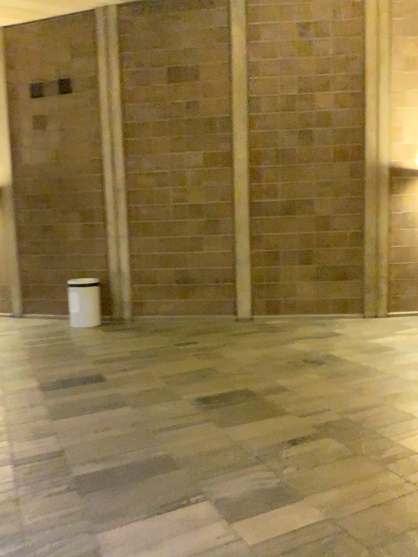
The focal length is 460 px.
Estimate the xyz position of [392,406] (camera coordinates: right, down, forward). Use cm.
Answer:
(141, 103, 357)

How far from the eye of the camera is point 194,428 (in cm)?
332

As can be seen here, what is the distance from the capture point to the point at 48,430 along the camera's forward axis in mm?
3326

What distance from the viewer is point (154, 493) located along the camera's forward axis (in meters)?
2.49

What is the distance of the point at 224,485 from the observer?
2557mm

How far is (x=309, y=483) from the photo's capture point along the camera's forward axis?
2.56 meters

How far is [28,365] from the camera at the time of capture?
4875mm

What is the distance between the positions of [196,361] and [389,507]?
284 cm

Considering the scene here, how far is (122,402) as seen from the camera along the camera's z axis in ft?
12.6

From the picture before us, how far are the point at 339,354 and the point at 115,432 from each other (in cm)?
266

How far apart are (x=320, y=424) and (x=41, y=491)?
1885 millimetres

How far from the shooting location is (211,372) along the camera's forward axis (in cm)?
461

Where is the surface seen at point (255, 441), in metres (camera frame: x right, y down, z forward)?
(0.31, 1.12, 3.08)

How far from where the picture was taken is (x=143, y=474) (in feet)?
8.85

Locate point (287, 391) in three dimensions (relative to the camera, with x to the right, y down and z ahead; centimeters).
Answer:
(68, 103, 399)
